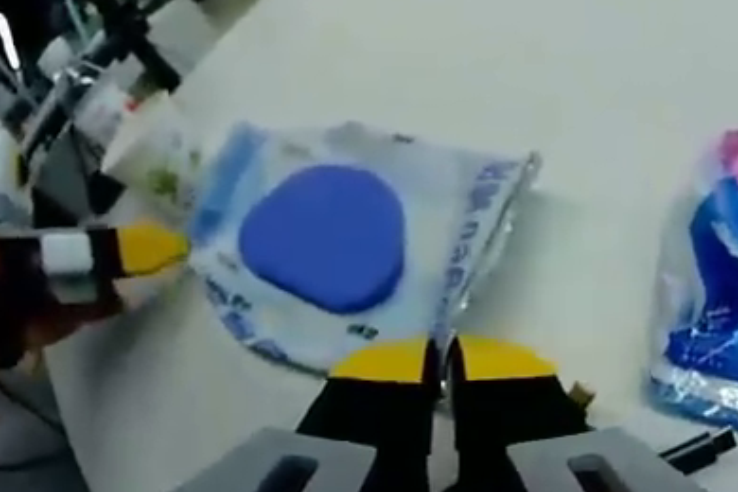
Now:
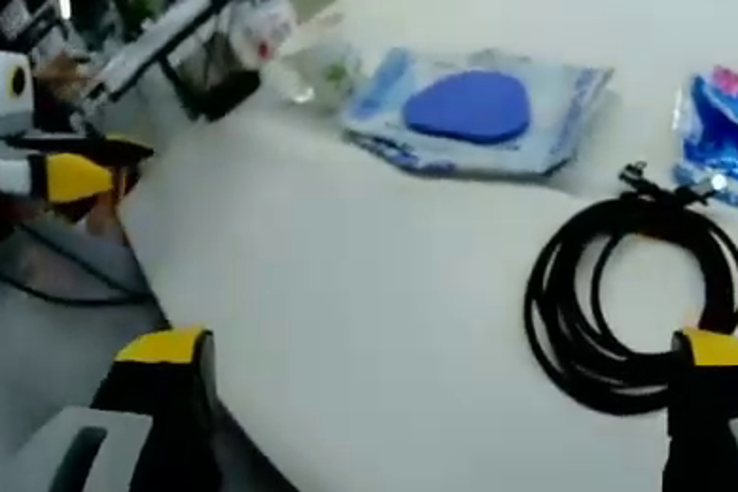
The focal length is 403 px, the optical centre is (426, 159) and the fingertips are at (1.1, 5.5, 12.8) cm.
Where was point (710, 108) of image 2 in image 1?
[724, 257]
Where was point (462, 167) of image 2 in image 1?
[301, 360]
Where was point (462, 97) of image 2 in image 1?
[313, 216]
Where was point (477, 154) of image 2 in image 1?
[321, 337]
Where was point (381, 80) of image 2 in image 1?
[223, 176]
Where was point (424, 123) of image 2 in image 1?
[262, 264]
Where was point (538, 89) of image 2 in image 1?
[418, 201]
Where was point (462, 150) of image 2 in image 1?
[309, 321]
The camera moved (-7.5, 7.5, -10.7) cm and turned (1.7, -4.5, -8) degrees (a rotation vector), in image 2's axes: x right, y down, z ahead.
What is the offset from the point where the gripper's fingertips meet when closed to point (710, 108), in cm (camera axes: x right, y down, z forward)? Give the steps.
Match in image 1: (724, 257)
Lens distortion: too large to triangulate
Depth ≈ 19.2 cm
Right of the camera ≈ 16.6 cm
Down from the camera ≈ -2.9 cm
Offset = (right, down, depth) - fingertips = (16.6, -2.9, 19.2) - (1.1, 5.5, 12.8) = (15.5, -8.4, 6.4) cm
If I closed now, would that point be between the fingertips? no
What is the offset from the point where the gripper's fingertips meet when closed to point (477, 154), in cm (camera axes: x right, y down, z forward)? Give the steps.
Match in image 1: (321, 337)
Lens distortion: significant, but it mostly cancels in the depth
Without the rotation = (321, 337) rotated by (-1.7, 4.5, 8) degrees = (329, 334)
Parallax in y = 334 - 154 = 180 px
Pixels from centre = 334 - 159 = 175 px
Depth = (focal length * move down - pixels from centre * move ahead) / parallax = (403 * 7.5 - 175 * (-10.7)) / 180 = (3022.5 - (-1872.5)) / 180 = 4895 / 180 = 27.2 cm
Right of the camera = (x - centre x) * depth / focal length = (477 - 426) * 27.2 / 403 = 3.4 cm
Down from the camera = (y - centre y) * depth / focal length = (154 - 159) * 27.2 / 403 = -0.3 cm
Offset = (right, down, depth) - fingertips = (3.4, -0.3, 27.2) - (1.1, 5.5, 12.8) = (2.3, -5.8, 14.4) cm
If I closed now, would that point be between the fingertips? no
